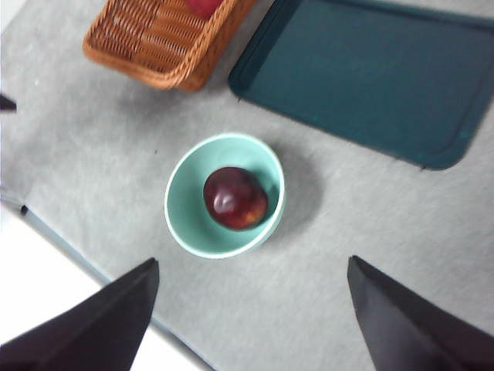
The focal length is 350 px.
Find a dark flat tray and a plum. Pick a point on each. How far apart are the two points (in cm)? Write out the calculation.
Dark flat tray: pixel (370, 77), depth ≈ 36.1 cm
Plum: pixel (235, 198), depth ≈ 31.3 cm
Gap across the image ≈ 18.4 cm
Depth gap = 36.1 - 31.3 = 4.8 cm
Straight-line distance = √(gap across the image² + depth gap²) = √(18.4² + 4.8²) = 19.0 cm
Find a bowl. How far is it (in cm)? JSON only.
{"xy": [183, 202], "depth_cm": 35.6}
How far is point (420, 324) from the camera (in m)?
0.078
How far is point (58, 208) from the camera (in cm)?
46.0
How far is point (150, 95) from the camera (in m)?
0.470
